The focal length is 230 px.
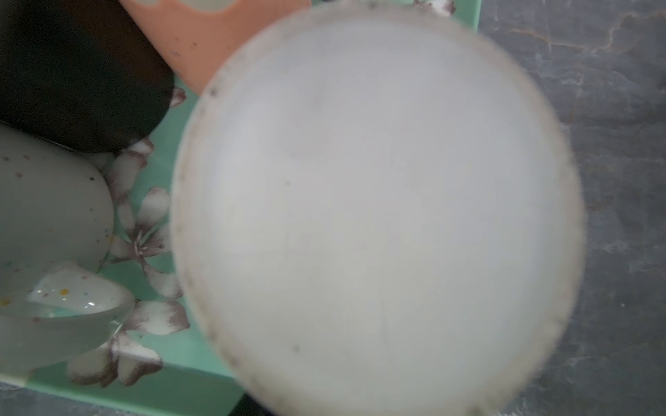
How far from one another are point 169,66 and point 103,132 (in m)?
0.05

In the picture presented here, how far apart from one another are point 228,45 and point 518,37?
0.20 meters

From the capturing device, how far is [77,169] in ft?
0.39

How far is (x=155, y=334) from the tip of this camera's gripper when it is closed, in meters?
0.10

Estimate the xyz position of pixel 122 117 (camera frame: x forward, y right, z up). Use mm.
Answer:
(122, -109, 46)

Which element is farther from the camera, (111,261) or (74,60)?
(111,261)

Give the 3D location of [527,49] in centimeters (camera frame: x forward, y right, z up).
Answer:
(17.1, 14.5, 11.2)

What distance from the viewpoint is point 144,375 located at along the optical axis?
11.6 cm

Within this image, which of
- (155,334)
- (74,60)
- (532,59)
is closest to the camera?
(74,60)

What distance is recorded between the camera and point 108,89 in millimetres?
109

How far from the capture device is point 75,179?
113 millimetres

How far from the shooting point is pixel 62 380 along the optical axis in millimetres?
107

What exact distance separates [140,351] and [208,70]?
0.456 feet

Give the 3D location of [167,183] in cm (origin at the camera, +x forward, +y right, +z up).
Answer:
(13.5, -9.5, 1.5)

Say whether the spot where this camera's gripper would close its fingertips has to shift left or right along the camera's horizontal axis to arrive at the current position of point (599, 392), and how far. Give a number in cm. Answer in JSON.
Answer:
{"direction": "right", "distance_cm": 16.2}

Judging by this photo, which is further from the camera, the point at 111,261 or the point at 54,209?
the point at 111,261

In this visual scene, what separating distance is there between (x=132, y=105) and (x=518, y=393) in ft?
0.86

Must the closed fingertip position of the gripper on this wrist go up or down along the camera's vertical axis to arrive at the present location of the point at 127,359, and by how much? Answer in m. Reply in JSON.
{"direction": "down", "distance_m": 0.021}

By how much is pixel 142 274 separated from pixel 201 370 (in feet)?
0.19

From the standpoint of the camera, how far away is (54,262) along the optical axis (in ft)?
0.34

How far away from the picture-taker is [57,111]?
0.10 metres

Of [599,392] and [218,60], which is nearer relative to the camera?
[218,60]

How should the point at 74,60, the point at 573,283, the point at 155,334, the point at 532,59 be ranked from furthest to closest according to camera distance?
the point at 532,59 → the point at 573,283 → the point at 155,334 → the point at 74,60

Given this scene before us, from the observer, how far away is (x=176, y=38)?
9.7 centimetres

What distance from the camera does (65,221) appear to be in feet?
0.34

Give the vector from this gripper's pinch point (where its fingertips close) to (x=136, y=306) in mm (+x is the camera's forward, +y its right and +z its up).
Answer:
(30, -103, 4)

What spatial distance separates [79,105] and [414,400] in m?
0.17
